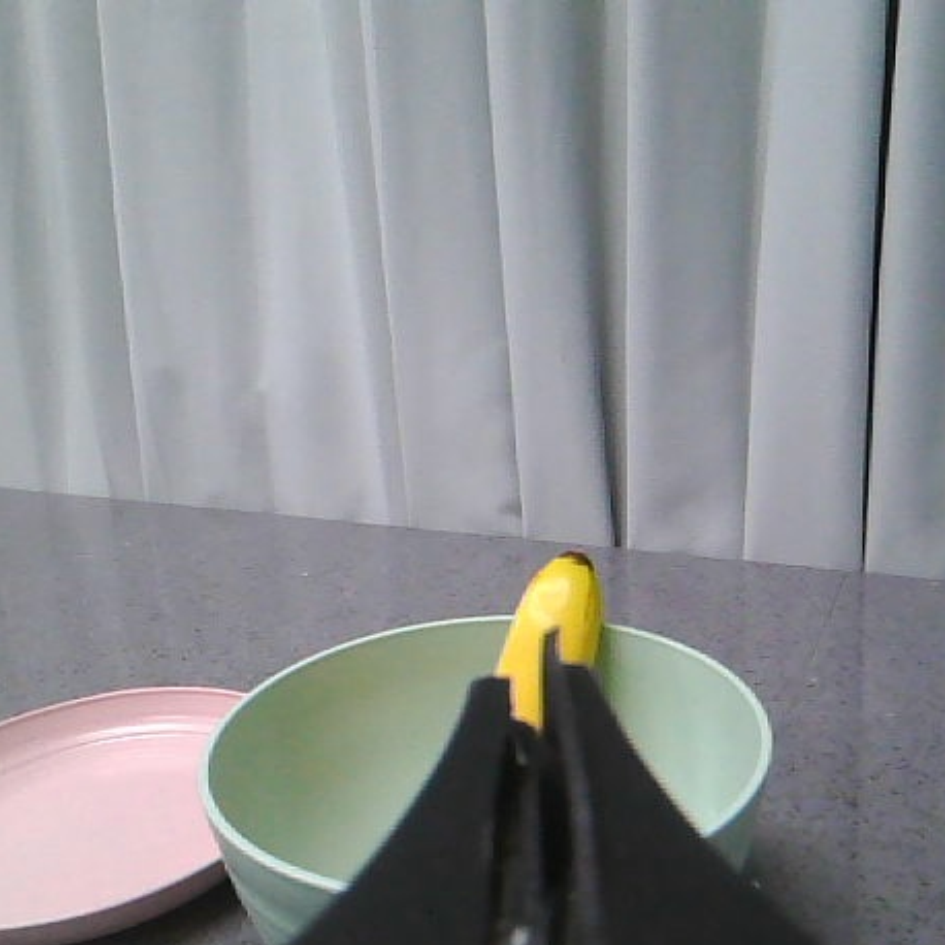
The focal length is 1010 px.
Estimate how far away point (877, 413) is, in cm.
75.2
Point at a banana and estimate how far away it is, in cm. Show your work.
Position in the image: (562, 607)
Edge pixels: (510, 625), (600, 655)
Apparent span = √((600 - 510)² + (655 - 625)²) = 95 px
Real span ≈ 4.0 cm
Depth = focal length · real span / apparent span = 1010 · 4.0 / 95 = 42.5 cm
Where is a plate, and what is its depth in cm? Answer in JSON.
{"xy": [29, 816], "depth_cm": 49.3}
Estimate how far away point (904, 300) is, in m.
0.720
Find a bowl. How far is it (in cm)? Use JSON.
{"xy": [380, 766], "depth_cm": 43.5}
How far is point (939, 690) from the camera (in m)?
0.588
